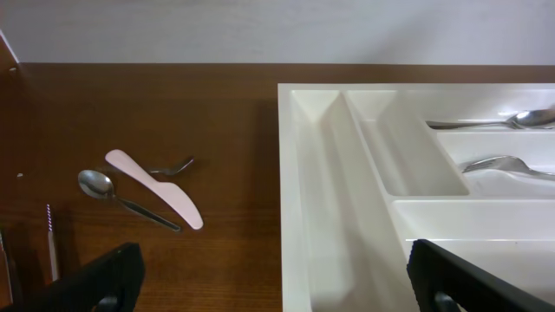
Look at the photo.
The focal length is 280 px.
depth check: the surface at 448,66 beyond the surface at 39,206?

yes

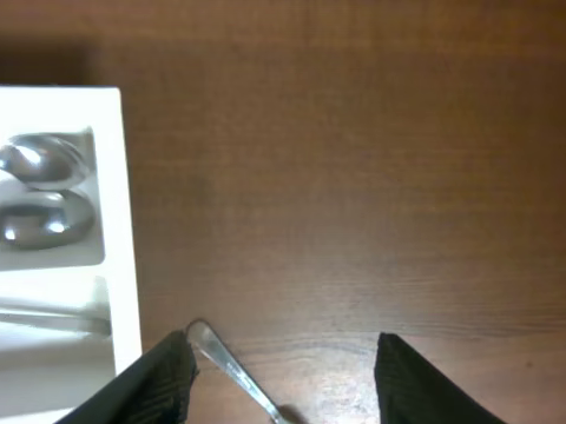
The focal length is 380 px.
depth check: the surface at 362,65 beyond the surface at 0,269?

yes

